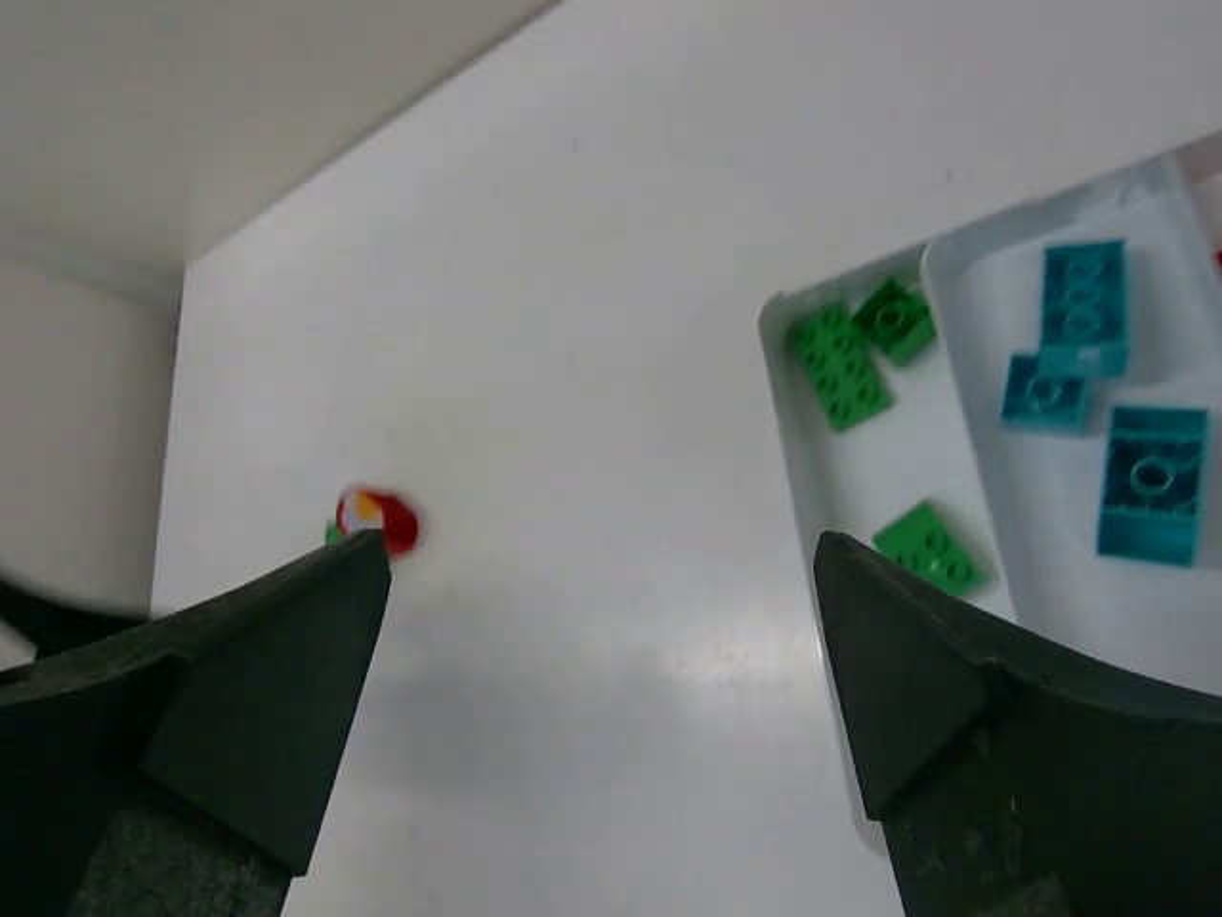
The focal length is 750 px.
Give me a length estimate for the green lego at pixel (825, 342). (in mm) 61
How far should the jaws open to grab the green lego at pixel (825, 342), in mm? 32
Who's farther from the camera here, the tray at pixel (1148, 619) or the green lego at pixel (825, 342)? green lego
